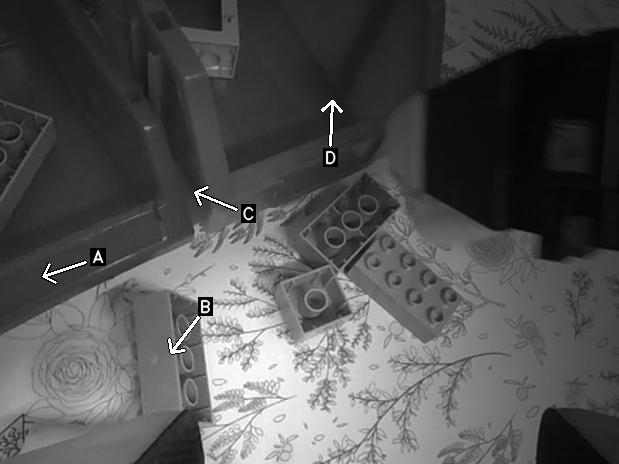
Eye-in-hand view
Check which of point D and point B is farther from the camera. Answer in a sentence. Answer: Of point D and point B, the one farther from the camera is point D.
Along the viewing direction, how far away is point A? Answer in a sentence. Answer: The estimated depth of point A from the camera is 25.8 cm.
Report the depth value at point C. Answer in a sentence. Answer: In this image, the depth of point C is roughly 28.5 cm.
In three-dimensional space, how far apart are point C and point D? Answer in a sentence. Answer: Point D lies at a distance from point C of about 14.3 cm.
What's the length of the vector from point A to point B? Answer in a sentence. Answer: Point A and point B sit about 6.6 cm from each other.
